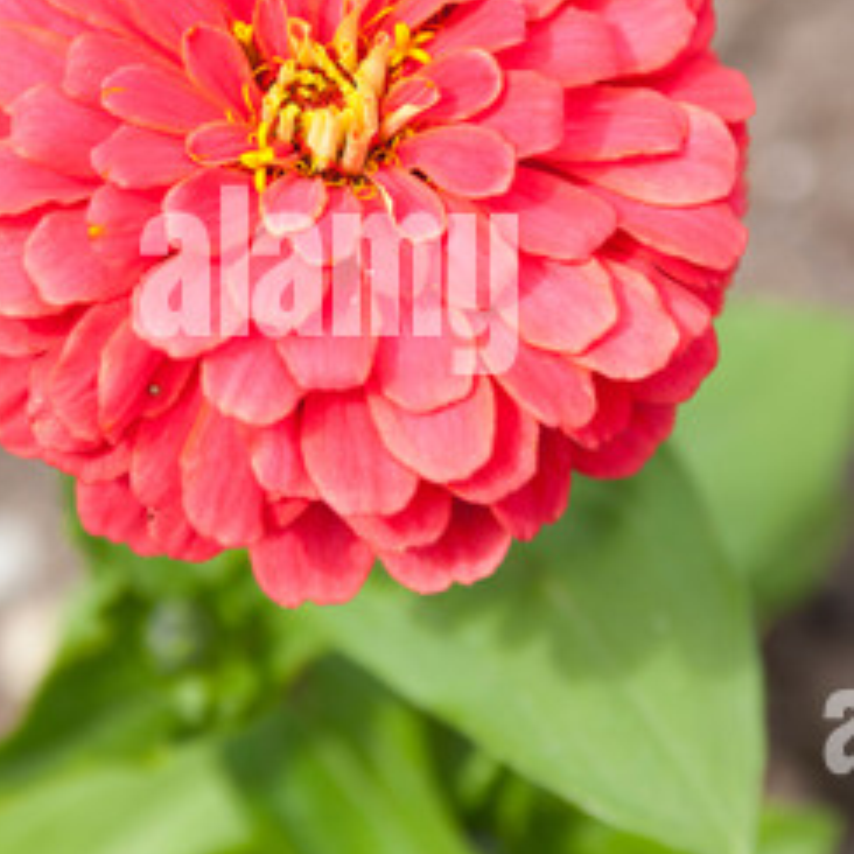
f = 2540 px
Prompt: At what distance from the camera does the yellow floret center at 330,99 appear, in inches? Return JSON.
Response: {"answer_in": 10.3}

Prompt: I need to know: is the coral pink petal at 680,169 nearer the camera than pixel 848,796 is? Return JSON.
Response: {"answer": true}

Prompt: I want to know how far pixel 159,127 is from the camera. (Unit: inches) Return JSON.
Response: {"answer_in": 9.7}

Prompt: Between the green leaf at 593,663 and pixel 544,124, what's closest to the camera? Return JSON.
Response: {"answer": "pixel 544,124"}

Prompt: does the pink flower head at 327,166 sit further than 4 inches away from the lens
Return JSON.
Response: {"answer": true}

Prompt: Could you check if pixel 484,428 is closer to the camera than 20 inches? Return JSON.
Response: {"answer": true}

